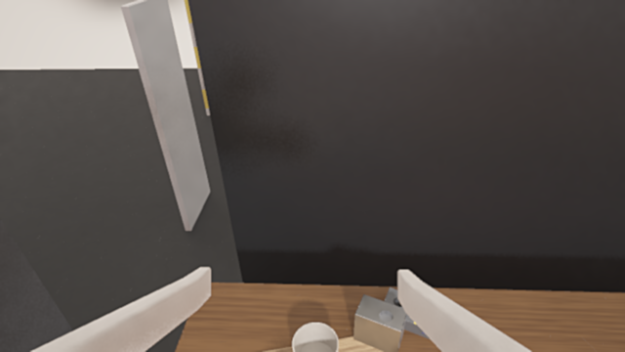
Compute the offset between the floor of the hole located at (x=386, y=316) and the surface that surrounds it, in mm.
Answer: 8
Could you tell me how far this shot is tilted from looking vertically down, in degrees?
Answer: 57
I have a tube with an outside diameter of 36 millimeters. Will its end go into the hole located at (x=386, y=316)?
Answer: no
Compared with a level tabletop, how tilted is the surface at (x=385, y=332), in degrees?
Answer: 90
